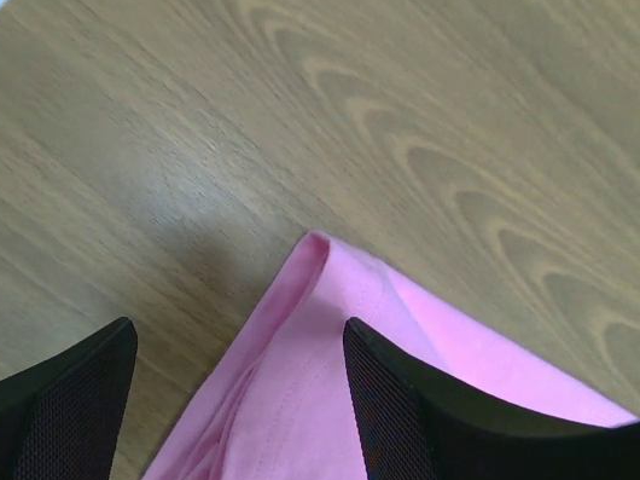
The pink t-shirt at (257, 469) has a depth from the camera of 17 centimetres.
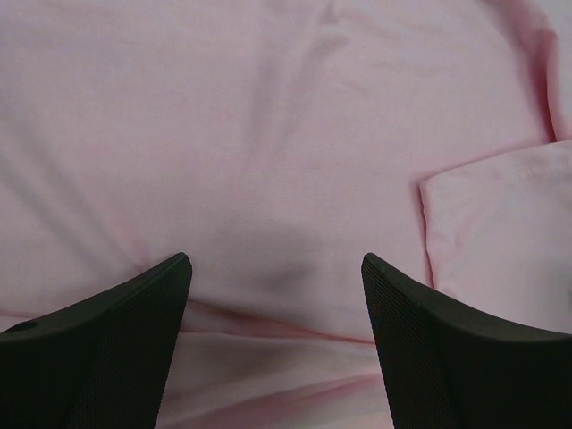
The pink cloth at (259, 138) has a depth from the camera of 17 centimetres.
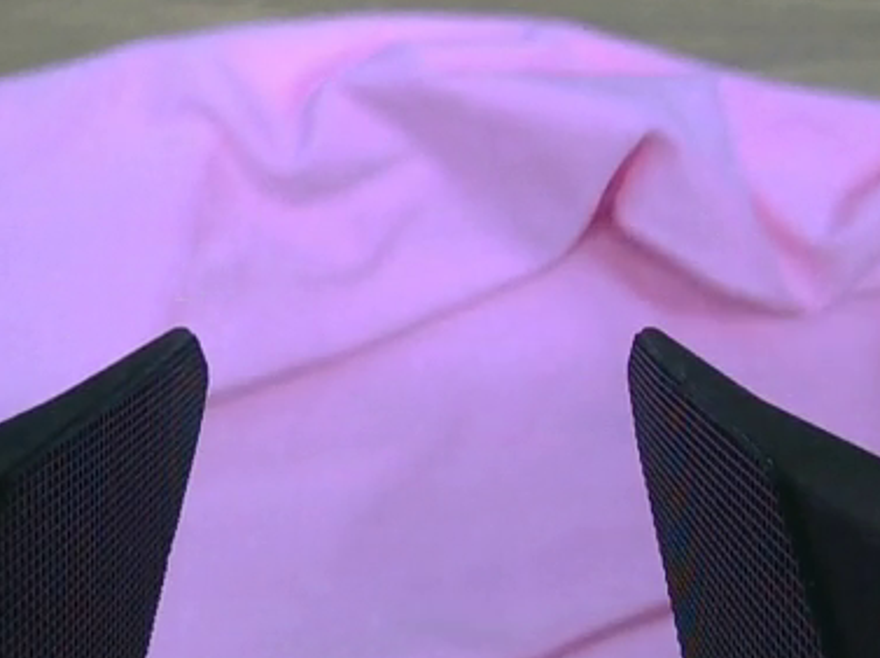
The pink cloth at (414, 225) has a depth from the camera of 26 centimetres.
